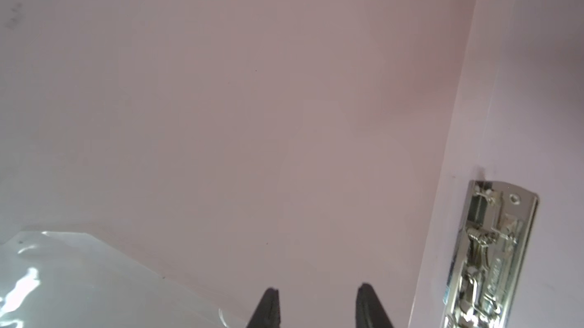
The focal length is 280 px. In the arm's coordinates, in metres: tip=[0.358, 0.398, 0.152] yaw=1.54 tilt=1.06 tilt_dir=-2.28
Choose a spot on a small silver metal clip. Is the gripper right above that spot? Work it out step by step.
Small silver metal clip: pixel (499, 212)
Where the gripper would land: (477, 247)
Gap right in the image ≈ 0.013 m
Gap up in the image ≈ 0.020 m
Image right, in the arm's axes = (cos(yaw), sin(yaw)) = (cos(1.54), sin(1.54)) = (0.031, 1.000)
Image up, in the arm's axes = (-sin(yaw), cos(yaw)) = (-1.000, 0.031)
Move = gap right · image right + gap up · image up = 0.013 · (0.031, 1.000) + 0.020 · (-1.000, 0.031) = (-0.020, 0.014) m
New position = tip + move = (0.358, 0.398) + (-0.020, 0.014) = (0.338, 0.412) m
Distance to move = √((-0.020)² + 0.014²) = 0.024 m
Lined up (within 0.02 m)? 0.024 ≥ 0.02, so no
